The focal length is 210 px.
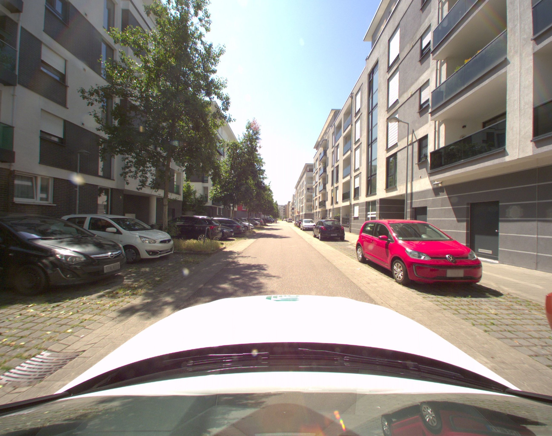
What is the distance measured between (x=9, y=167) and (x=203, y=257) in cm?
825

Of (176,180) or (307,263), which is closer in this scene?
(307,263)

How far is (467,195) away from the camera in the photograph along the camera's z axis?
832 cm

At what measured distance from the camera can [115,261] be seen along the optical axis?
15.4 feet

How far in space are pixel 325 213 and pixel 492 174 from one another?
27211 mm

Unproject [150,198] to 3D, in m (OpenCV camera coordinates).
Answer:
(-10.73, -1.50, 17.09)

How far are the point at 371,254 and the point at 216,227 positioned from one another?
8.39 metres

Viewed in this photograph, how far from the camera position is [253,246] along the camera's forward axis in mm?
11105

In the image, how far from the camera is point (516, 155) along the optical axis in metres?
6.11

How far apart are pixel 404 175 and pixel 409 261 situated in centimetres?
1014

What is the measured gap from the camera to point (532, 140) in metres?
5.67

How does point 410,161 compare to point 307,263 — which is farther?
point 410,161

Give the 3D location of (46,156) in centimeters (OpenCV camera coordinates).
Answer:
(-1047, -267, 925)

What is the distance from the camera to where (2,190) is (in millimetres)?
7784

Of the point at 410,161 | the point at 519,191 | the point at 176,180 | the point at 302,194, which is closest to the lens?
the point at 519,191

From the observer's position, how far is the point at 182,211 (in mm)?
22708

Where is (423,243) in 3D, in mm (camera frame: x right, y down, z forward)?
(3285, 601, 4720)

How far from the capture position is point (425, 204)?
10.7 meters

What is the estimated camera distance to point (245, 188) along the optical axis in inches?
800

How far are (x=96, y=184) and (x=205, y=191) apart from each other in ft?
69.2

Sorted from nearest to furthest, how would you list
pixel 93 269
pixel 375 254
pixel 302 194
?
pixel 93 269
pixel 375 254
pixel 302 194

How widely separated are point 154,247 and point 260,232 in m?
16.9

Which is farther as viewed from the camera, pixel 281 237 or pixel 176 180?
pixel 176 180
